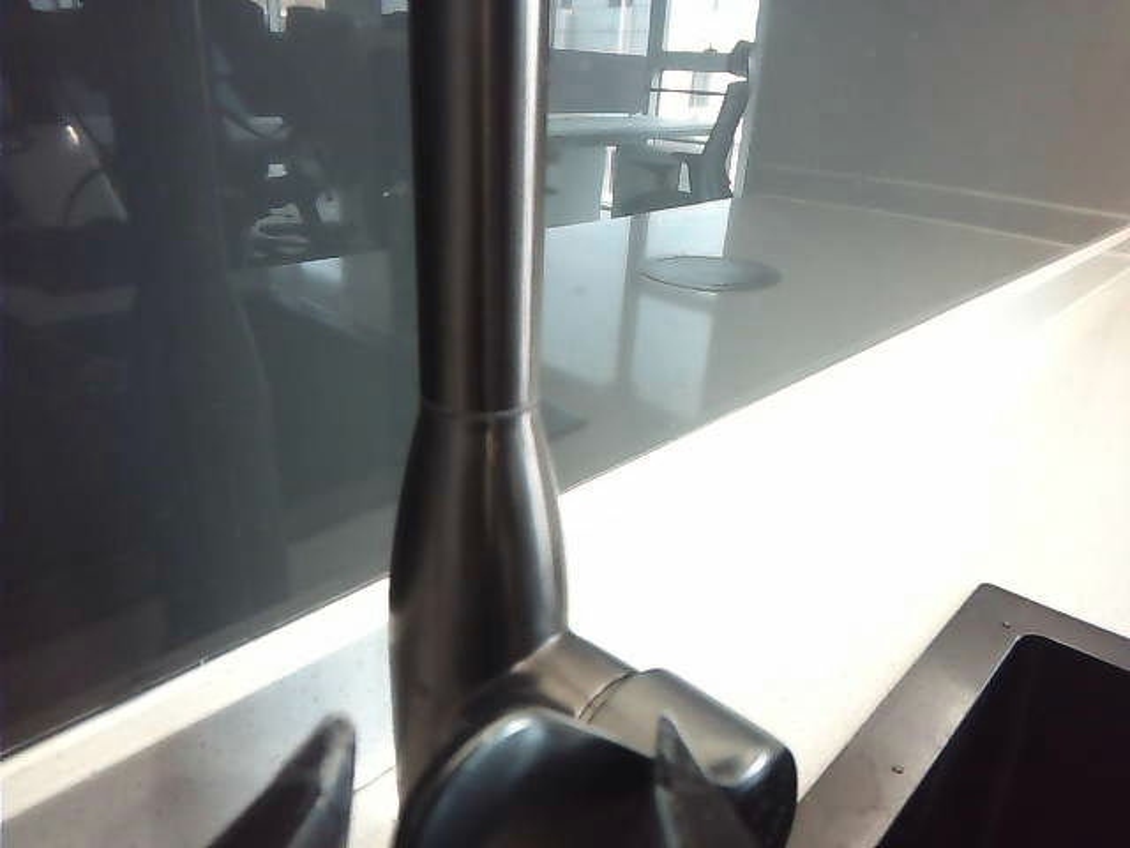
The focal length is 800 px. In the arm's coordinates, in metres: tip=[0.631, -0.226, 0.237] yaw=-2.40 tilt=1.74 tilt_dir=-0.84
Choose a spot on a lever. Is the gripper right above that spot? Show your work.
Lever: pixel (601, 762)
Where the gripper would land: (501, 747)
Gap right in the picture ≈ 0.012 m
Gap up in the picture ≈ 0.004 m
Picture right, in the arm's axes = (cos(yaw), sin(yaw)) = (cos(-2.40), sin(-2.40)) = (-0.737, -0.675)
Picture up, in the arm's axes = (-sin(yaw), cos(yaw)) = (0.675, -0.737)
Move = gap right · picture right + gap up · picture up = 0.012 · (-0.737, -0.675) + 0.004 · (0.675, -0.737) = (-0.006, -0.011) m
Target = tip + move = (0.631, -0.226) + (-0.006, -0.011) = (0.625, -0.237) m
Distance to move = √((-0.006)² + (-0.011)²) = 0.013 m
Lined up (within 0.02 m)? 0.013 < 0.02, so yes
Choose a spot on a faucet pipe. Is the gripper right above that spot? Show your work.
Faucet pipe: pixel (474, 354)
Where the gripper would land: (501, 747)
Gap right in the picture ≈ -0.011 m
Gap up in the picture ≈ 0.074 m
Picture right, in the arm's axes = (cos(yaw), sin(yaw)) = (cos(-2.40), sin(-2.40)) = (-0.737, -0.675)
Picture up, in the arm's axes = (-sin(yaw), cos(yaw)) = (0.675, -0.737)
Move = gap right · picture right + gap up · picture up = -0.011 · (-0.737, -0.675) + 0.074 · (0.675, -0.737) = (0.058, -0.047) m
Target = tip + move = (0.631, -0.226) + (0.058, -0.047) = (0.689, -0.273) m
Distance to move = √(0.058² + (-0.047)²) = 0.075 m
Lined up (within 0.02 m)? 0.075 ≥ 0.02, so no
